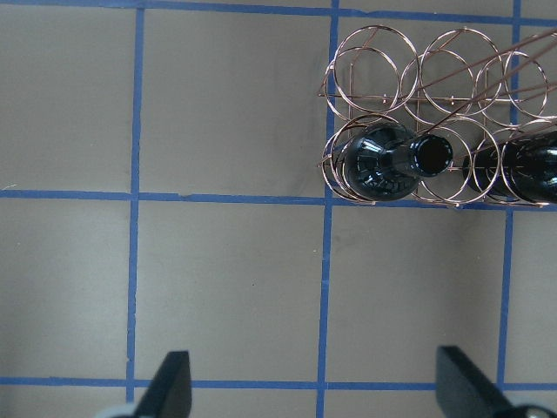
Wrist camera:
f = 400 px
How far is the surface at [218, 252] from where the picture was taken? Looks like 51.4 centimetres.
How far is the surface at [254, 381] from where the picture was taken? Looks like 52.1 centimetres.
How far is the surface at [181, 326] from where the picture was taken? Looks like 51.5 centimetres.
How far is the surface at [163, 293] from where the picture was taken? Looks like 51.3 centimetres.
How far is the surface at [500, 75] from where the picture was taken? Looks like 52.2 centimetres.
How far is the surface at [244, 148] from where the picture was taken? Looks like 51.0 centimetres.
